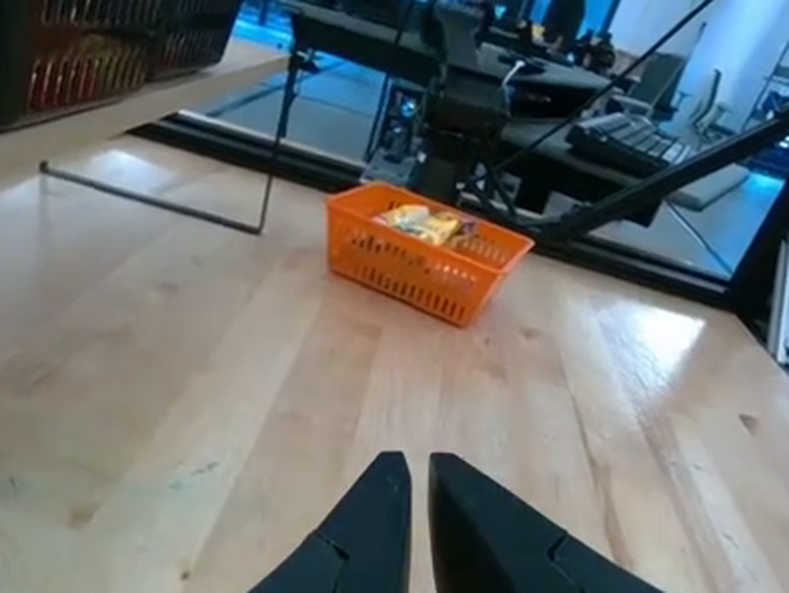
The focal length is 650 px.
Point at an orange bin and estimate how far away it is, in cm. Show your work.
Pixel: (445, 277)
Endpoints: (329, 217), (499, 284)
Apparent size = √((499 - 329)² + (284 - 217)²) = 183 px
Real size ≈ 14.5 cm
Depth = focal length · real size / apparent size = 650 · 14.5 / 183 = 51.5 cm
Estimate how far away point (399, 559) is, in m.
0.07
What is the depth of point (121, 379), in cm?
36.0
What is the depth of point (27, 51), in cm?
18.5
